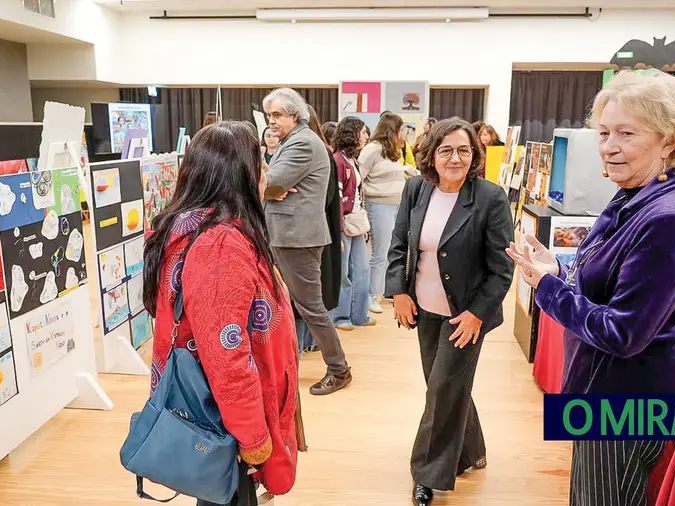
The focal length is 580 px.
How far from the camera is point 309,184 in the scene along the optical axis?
3.01 meters

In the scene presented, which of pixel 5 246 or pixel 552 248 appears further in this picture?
pixel 552 248

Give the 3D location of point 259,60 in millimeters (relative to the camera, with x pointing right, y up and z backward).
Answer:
(-1257, 3111, -9384)

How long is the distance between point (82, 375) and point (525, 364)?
2.63 metres

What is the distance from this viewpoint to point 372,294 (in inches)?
192

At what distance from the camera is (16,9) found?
7286 mm

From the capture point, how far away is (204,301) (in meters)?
1.27

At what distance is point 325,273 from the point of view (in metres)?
3.48

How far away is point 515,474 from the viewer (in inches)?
98.0

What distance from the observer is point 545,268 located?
1.38 m

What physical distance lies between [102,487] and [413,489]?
1.29 meters

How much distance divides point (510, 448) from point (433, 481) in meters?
0.67

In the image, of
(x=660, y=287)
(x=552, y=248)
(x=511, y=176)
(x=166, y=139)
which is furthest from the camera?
(x=166, y=139)

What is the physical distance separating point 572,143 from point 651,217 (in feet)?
6.67

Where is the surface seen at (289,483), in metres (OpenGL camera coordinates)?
(-0.12, -0.57, -1.44)

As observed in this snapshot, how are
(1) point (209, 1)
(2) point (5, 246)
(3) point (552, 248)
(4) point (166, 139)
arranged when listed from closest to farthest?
(2) point (5, 246) → (3) point (552, 248) → (1) point (209, 1) → (4) point (166, 139)

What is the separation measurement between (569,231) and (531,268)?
1.85 metres

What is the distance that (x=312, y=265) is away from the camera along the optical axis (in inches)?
122

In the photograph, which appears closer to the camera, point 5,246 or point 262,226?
point 262,226

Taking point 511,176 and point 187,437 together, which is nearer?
point 187,437

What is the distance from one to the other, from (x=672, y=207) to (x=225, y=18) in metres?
9.33

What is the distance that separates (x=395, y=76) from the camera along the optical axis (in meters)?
9.13

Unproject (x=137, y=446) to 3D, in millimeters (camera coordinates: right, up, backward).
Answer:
(-440, -427, -1288)
